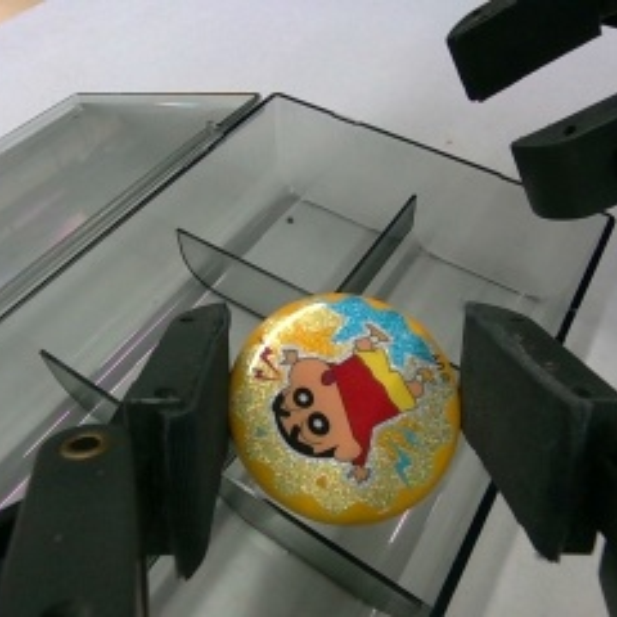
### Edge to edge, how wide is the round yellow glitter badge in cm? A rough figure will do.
The round yellow glitter badge: about 4 cm.

